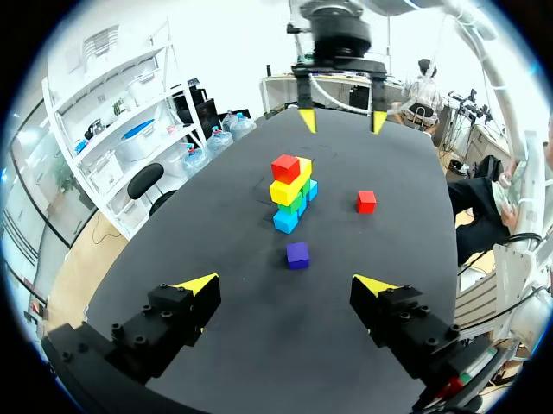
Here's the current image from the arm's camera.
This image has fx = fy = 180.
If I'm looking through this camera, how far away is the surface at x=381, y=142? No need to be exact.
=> About 51cm from the camera.
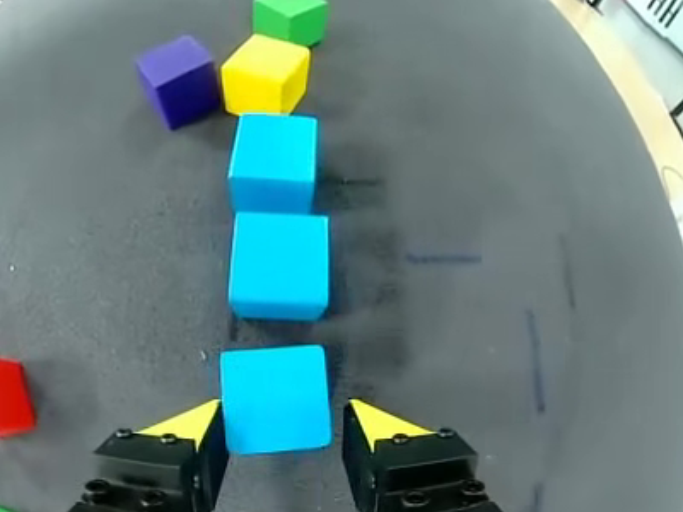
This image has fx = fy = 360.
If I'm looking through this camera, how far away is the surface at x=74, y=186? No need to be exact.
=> About 13cm from the camera.
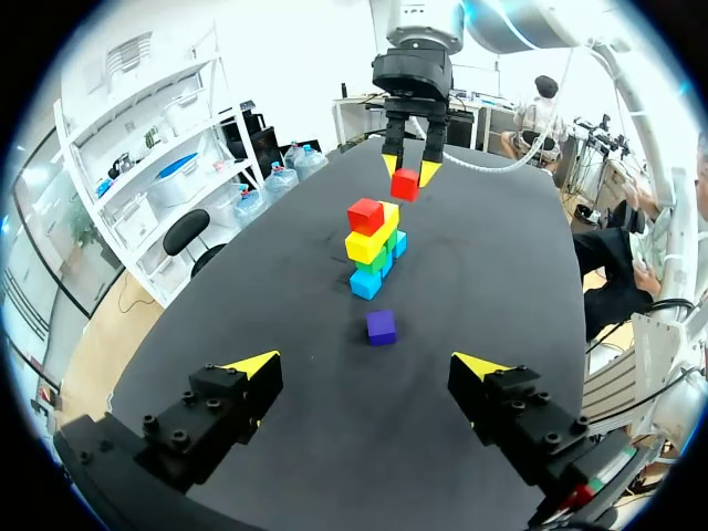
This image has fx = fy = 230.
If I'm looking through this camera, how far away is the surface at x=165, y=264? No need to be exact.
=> About 107cm from the camera.
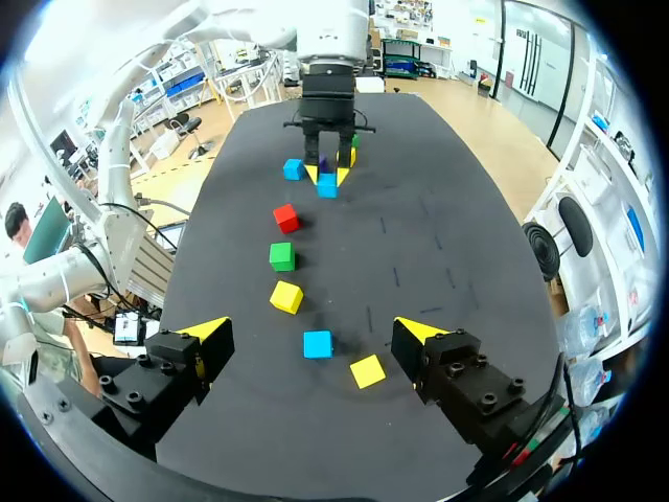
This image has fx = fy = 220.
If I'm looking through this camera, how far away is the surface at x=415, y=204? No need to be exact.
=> About 36cm from the camera.
